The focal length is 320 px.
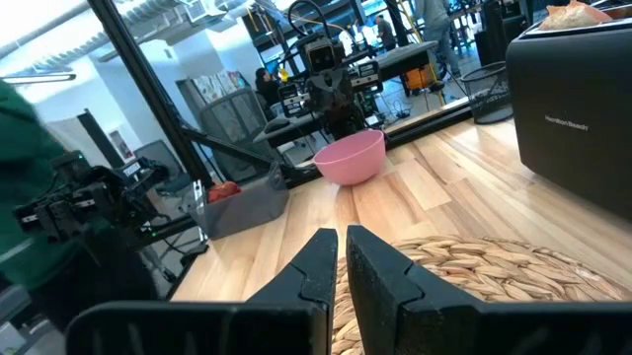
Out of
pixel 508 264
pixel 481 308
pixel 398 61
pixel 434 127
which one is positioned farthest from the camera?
pixel 398 61

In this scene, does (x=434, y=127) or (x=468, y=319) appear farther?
(x=434, y=127)

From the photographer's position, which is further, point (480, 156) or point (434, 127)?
point (434, 127)

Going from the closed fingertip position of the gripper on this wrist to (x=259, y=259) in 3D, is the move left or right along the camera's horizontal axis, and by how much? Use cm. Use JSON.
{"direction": "left", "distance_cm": 10.0}

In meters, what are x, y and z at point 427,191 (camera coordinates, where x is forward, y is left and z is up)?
(0.506, -0.181, -0.019)

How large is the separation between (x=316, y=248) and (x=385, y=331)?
0.026 metres

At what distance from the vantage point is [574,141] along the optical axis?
0.310 metres

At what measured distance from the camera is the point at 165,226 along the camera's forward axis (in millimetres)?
885

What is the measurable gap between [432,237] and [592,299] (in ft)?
0.531

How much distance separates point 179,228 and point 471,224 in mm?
718

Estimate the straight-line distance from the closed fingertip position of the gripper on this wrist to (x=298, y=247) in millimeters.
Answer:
415

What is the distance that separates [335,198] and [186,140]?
38.6 centimetres

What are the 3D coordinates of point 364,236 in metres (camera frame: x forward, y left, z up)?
(0.094, -0.015, -0.017)

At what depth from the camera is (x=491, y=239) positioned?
0.349 meters

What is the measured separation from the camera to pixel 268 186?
653 millimetres

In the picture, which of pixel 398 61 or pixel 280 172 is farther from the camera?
pixel 398 61

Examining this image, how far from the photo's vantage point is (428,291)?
0.062 metres

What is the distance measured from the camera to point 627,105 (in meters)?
0.233

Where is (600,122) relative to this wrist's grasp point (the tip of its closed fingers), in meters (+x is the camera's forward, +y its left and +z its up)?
(0.155, -0.230, 0.066)

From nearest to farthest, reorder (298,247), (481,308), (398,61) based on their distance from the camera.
(481,308) → (298,247) → (398,61)

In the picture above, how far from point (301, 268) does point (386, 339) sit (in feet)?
0.082

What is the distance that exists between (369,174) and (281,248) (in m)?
0.227

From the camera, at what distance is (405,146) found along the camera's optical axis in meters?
0.739

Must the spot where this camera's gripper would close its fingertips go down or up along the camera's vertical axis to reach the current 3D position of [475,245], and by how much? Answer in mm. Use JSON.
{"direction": "down", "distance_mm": 53}

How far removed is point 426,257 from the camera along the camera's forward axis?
1.143 feet

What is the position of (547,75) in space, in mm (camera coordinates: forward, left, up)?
(313, -232, 104)

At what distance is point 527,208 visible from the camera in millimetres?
375
